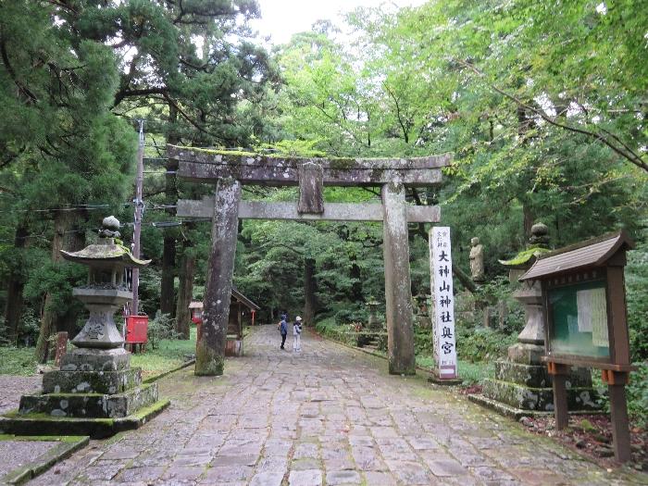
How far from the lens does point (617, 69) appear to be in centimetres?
490

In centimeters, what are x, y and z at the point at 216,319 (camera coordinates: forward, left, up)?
(929, 228, -162)

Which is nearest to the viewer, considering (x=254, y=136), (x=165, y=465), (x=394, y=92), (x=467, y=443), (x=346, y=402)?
(x=165, y=465)

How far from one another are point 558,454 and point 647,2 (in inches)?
158

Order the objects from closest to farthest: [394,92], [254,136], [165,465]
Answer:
[165,465], [394,92], [254,136]

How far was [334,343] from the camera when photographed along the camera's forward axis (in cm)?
2023

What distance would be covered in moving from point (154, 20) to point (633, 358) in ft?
42.6

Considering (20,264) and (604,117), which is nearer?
(604,117)

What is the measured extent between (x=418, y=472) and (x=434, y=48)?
5.67 metres

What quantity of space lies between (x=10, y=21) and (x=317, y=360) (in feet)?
33.8

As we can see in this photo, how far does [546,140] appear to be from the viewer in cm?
845

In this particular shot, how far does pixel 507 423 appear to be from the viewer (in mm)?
5184

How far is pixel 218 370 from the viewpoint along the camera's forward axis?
9250 mm

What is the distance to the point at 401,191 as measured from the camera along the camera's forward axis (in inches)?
401

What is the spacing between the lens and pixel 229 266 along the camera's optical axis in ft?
31.6

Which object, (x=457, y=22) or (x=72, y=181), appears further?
(x=72, y=181)

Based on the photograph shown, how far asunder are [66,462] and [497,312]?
1031 centimetres

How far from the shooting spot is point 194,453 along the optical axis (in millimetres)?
4043

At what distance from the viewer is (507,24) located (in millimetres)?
5508

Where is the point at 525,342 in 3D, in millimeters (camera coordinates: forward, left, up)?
(5727, -2624, -1291)

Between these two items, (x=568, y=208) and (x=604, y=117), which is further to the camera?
(x=568, y=208)

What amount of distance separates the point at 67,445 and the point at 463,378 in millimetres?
6812

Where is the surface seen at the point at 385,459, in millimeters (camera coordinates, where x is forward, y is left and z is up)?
(3873, -543, -1910)
